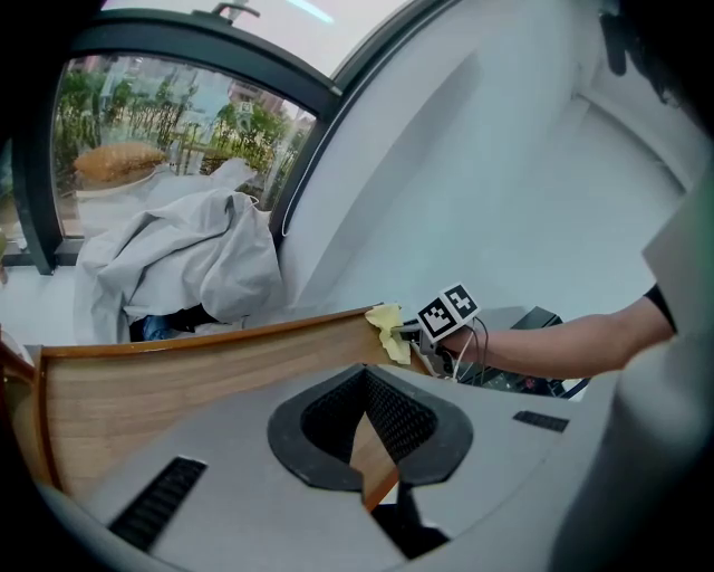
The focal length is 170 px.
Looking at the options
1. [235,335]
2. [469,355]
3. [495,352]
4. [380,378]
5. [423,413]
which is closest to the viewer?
[423,413]

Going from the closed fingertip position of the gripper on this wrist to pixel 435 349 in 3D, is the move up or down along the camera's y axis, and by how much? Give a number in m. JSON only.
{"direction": "down", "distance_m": 0.058}

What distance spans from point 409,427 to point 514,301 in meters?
1.259

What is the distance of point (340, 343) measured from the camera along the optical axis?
0.985ft

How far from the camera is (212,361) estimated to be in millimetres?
158

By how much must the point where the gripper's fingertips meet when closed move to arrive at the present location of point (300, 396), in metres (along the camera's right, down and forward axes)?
(-0.035, -0.002, -0.043)

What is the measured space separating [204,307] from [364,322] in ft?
1.190

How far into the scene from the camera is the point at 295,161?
48.2 cm

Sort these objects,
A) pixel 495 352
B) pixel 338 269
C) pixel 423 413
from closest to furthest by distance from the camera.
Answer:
1. pixel 423 413
2. pixel 495 352
3. pixel 338 269

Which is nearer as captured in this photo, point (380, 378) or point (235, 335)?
point (380, 378)

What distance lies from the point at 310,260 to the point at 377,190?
0.812 feet

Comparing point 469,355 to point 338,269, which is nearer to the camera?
point 469,355

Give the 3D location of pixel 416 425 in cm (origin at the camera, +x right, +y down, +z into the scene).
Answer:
(2.5, 6.4, 6.1)

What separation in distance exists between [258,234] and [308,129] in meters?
0.417

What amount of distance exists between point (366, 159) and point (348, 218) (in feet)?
0.452

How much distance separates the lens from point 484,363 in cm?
23.1

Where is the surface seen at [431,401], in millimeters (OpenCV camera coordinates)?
(31, 51, 61)

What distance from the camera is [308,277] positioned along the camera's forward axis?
0.454 meters

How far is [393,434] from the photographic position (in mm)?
74

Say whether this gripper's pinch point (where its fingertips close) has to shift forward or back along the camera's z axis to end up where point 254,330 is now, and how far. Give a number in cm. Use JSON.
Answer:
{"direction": "forward", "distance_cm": 9.9}

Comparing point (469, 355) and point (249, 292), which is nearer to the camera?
point (469, 355)

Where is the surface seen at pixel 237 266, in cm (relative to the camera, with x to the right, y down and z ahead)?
(-26.0, -3.6, 31.0)

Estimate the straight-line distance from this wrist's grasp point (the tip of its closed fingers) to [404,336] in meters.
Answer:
0.251

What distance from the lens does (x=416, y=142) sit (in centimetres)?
29.7

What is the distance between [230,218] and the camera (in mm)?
356

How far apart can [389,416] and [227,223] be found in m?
0.507

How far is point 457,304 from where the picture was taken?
9.56 inches
